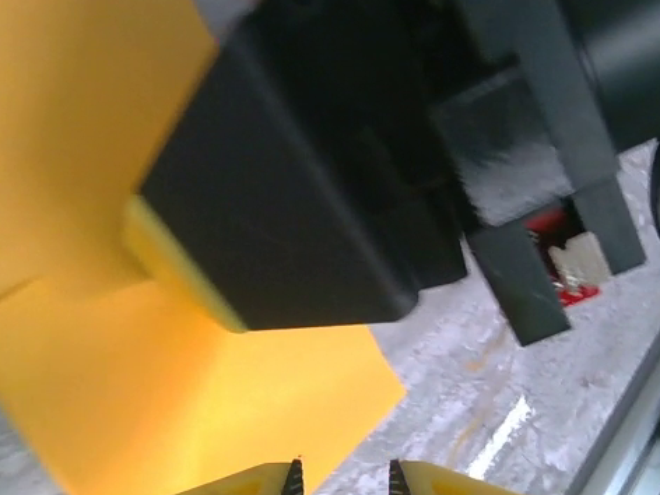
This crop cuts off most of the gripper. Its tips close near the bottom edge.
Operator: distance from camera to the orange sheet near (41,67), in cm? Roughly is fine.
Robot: about 13 centimeters
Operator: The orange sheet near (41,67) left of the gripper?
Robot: yes
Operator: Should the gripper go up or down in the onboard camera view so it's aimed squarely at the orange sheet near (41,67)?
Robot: up
